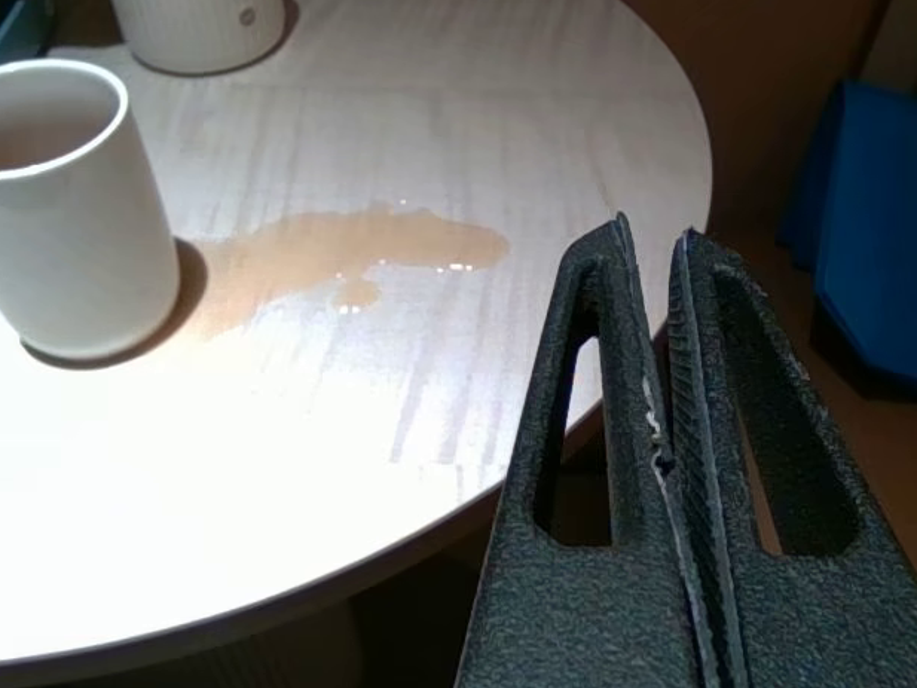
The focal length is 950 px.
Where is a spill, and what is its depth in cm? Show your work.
Pixel: (317, 250)
Edges: (209, 282), (501, 234)
Apparent size = √((501 - 209)² + (282 - 234)²) = 296 px
True size ≈ 13.2 cm
Distance from the camera = focal length · true size / apparent size = 950 · 13.2 / 296 = 42.4 cm
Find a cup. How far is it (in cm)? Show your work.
Pixel: (26, 138)
Edges: (0, 66), (92, 358)
Apparent size = √((92 - 0)² + (358 - 66)²) = 306 px
True size ≈ 11.7 cm
Distance from the camera = focal length · true size / apparent size = 950 · 11.7 / 306 = 36.3 cm
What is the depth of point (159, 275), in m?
0.378
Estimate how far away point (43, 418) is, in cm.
36.3
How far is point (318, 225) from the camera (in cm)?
45.1
